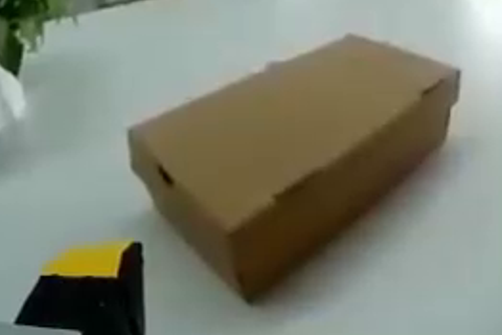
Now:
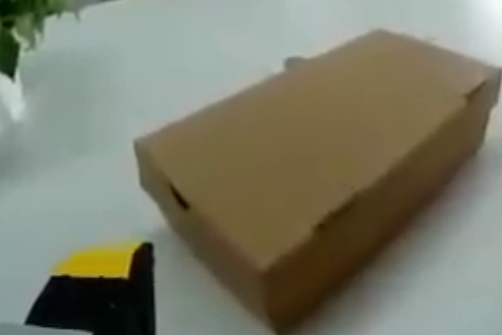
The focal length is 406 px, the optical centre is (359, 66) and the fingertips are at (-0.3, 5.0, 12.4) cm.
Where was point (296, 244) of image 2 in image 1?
[259, 208]
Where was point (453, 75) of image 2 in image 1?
[415, 75]
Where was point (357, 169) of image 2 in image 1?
[317, 153]
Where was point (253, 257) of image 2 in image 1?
[222, 219]
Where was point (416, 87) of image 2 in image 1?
[380, 85]
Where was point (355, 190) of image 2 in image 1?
[312, 169]
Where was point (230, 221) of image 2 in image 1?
[206, 190]
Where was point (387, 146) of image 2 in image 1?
[347, 133]
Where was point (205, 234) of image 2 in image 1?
[184, 204]
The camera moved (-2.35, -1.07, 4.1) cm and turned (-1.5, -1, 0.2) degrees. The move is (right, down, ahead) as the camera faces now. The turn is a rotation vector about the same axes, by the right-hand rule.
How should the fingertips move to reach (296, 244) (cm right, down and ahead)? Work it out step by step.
Match in image 1: (259, 208)
Lens distortion: large, but it mostly cancels out here
Corrected for the turn = (259, 208) rotated by (1.5, 1, -0.2) degrees = (268, 196)
Shift in y = 196 - 244 = -48 px
Pixels from centre = 196 - 66 = 130 px
Depth = (focal length * move down - pixels from centre * move ahead) / shift = (406 * (-1.07) - 130 * 4.1) / (-48) = (-434.42 - 533) / (-48) = -967.42 / (-48) = 20.2 cm
Right of the camera: about -3.4 cm
Down from the camera: about 9.6 cm
Offset = (right, down, depth) - fingertips = (-3.4, 9.6, 20.2) - (-0.3, 5.0, 12.4) = (-3.1, 4.6, 7.8) cm
Between the fingers? no
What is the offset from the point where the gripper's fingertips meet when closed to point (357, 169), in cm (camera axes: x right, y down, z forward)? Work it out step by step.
Match in image 1: (317, 153)
Lens distortion: small
Corrected for the turn = (317, 153) rotated by (1.5, 1, -0.2) degrees = (325, 142)
Shift in x = 325 - 357 = -32 px
Pixels from centre = 325 - 359 = -34 px
Depth = (focal length * move right - pixels from centre * move ahead) / shift = (406 * (-2.35) - (-34) * 4.1) / (-32) = (-954.1 - (-139.4)) / (-32) = -814.7 / (-32) = 25.5 cm
Right of the camera = (x - centre x) * depth / focal length = (357 - 359) * 25.5 / 406 = -0.1 cm
Down from the camera = (y - centre y) * depth / focal length = (169 - 66) * 25.5 / 406 = 6.5 cm
Offset = (right, down, depth) - fingertips = (-0.1, 6.5, 25.5) - (-0.3, 5.0, 12.4) = (0.2, 1.5, 13.1) cm
Between the fingers? no
